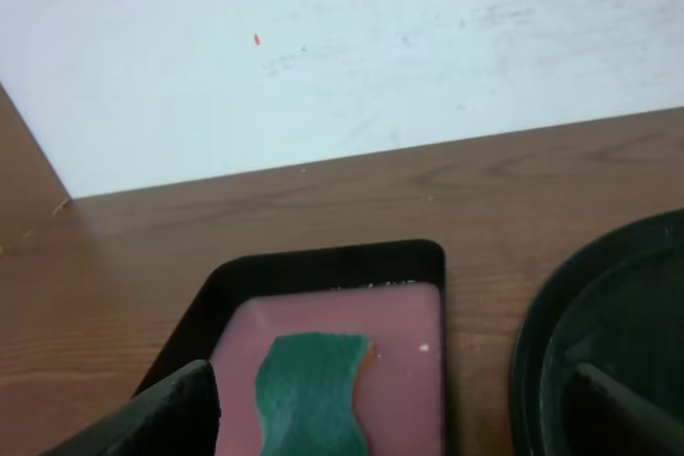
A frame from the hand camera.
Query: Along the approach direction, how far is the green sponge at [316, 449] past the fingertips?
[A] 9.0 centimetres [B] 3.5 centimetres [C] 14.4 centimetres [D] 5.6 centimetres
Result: [A]
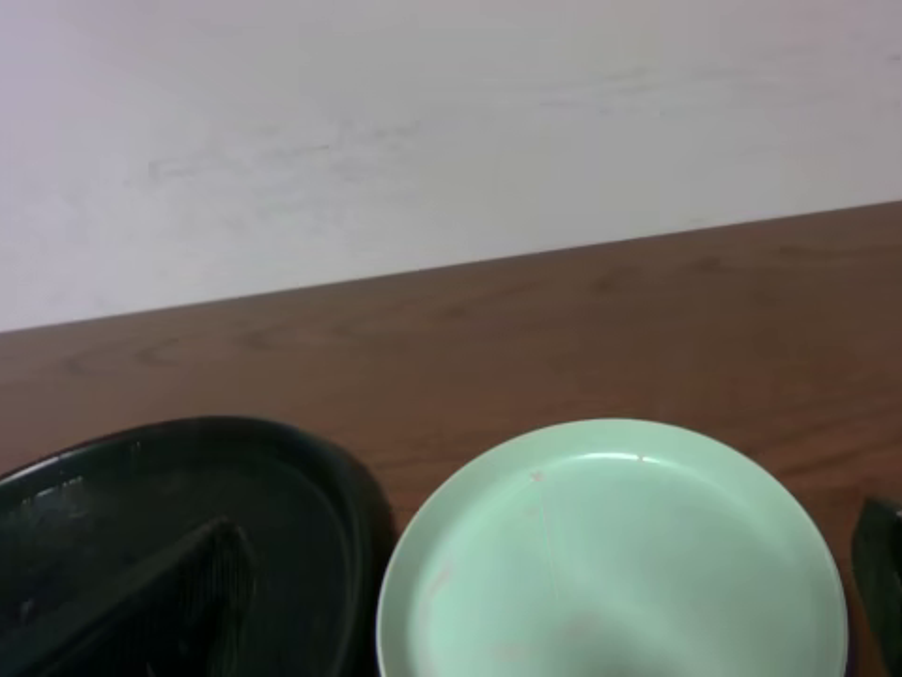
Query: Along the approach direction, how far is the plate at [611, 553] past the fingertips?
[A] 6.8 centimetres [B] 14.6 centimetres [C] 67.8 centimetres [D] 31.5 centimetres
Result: [B]
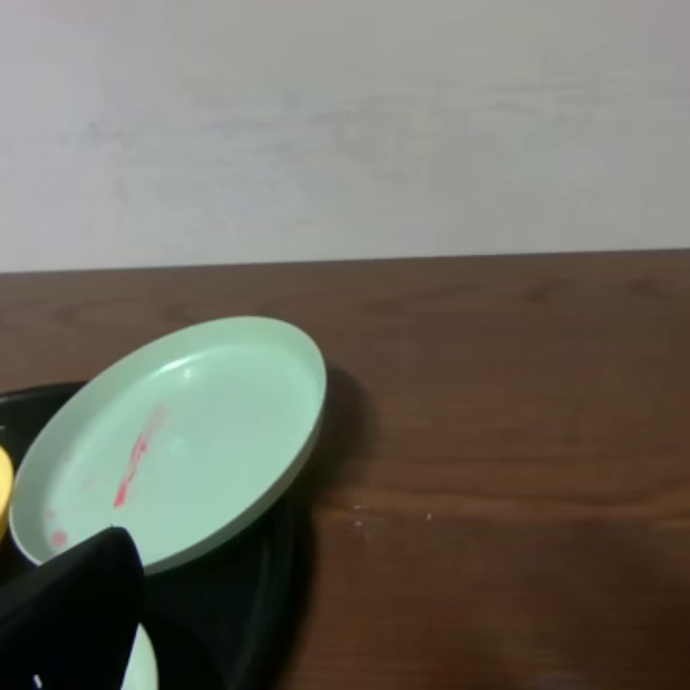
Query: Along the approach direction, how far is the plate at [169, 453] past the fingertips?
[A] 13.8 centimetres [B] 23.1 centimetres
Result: [B]
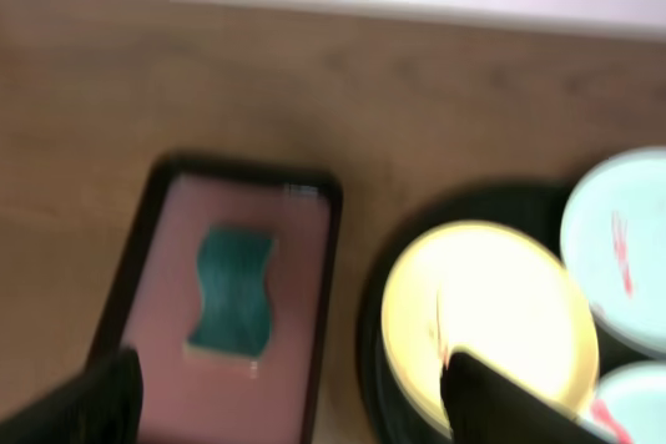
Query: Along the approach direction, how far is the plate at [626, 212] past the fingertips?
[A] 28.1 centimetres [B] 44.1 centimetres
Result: [A]
